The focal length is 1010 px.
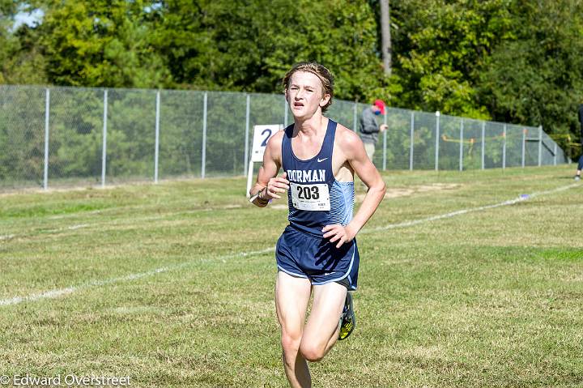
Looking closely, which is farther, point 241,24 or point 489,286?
point 241,24

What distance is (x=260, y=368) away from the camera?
6492 mm

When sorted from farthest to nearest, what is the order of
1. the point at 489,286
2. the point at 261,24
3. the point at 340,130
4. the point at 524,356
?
the point at 261,24 → the point at 489,286 → the point at 524,356 → the point at 340,130

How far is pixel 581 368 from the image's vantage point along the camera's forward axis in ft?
21.1

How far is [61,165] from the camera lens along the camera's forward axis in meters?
23.6

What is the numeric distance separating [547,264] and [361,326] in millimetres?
3958

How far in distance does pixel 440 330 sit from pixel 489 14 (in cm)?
5040

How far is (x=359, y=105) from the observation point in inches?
1460

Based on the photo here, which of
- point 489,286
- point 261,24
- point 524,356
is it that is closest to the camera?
point 524,356

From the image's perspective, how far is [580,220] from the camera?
15.9 m

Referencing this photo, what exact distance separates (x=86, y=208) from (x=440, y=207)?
6.86 meters

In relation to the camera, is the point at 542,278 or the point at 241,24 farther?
the point at 241,24

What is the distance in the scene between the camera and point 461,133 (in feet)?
144

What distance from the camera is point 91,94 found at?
965 inches

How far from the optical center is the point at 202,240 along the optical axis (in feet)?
45.3

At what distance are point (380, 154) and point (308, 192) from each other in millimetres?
32603

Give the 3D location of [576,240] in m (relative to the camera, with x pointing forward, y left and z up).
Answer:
(13.34, -3.76, -0.61)

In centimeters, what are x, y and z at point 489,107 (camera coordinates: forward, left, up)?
(5772, -1127, 493)

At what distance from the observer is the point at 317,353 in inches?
209

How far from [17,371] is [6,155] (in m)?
16.8

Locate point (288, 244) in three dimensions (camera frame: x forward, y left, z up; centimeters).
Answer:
(567, 2, -28)

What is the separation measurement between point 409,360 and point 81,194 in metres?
16.6

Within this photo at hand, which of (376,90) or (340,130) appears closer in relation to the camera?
(340,130)
